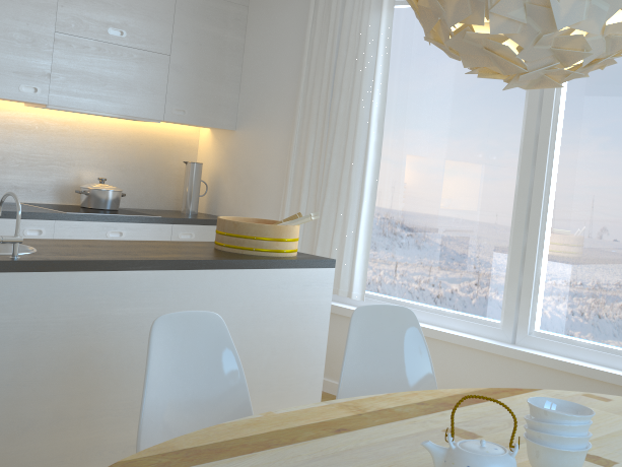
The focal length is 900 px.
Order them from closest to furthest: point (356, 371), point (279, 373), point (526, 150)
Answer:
point (356, 371) → point (279, 373) → point (526, 150)

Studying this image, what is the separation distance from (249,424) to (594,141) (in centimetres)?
287

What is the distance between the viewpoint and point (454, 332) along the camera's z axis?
488 cm

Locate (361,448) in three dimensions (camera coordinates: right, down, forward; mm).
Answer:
(118, 493, 2084)

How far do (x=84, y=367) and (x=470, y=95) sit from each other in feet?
8.83

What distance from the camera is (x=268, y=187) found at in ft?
19.5

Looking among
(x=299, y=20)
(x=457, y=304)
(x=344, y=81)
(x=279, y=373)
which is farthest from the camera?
(x=299, y=20)

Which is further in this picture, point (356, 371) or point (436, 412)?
point (356, 371)

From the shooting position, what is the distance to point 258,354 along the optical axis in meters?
3.84

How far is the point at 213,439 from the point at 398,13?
149 inches

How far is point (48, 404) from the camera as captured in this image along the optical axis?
3164 mm

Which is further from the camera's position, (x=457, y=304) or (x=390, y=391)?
(x=457, y=304)

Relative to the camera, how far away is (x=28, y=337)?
121 inches

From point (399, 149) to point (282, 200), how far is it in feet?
2.91

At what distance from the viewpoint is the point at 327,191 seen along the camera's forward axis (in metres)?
5.40

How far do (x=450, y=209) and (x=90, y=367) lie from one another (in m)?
2.43

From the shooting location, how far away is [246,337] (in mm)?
3775

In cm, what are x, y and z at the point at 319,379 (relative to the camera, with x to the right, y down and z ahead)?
(4, 66, 413)

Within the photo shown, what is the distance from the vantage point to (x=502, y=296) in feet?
15.7

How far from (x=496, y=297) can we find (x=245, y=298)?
1.66 meters

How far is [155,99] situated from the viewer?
18.7 ft

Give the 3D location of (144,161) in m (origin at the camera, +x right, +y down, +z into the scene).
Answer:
(-1.13, -0.49, 6.17)
